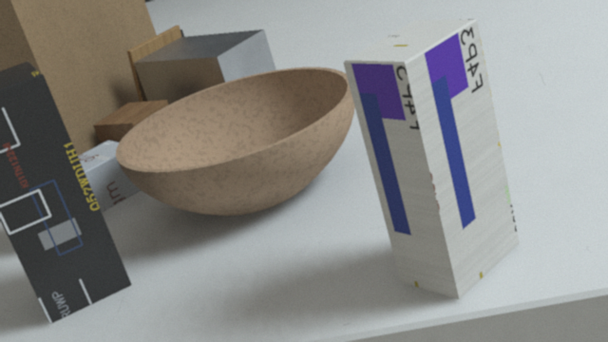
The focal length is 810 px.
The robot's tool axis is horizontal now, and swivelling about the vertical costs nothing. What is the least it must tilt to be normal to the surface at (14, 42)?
0 degrees.
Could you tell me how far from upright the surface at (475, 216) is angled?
0 degrees.
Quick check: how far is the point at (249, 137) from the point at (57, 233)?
0.175 metres.
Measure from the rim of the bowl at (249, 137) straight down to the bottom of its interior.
0.041 metres.
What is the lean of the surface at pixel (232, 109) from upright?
27 degrees.
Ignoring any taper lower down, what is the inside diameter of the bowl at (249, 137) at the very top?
0.142 metres.
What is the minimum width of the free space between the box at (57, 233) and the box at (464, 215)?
0.152 metres.
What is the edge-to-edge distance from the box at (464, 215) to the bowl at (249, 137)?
0.084 metres.
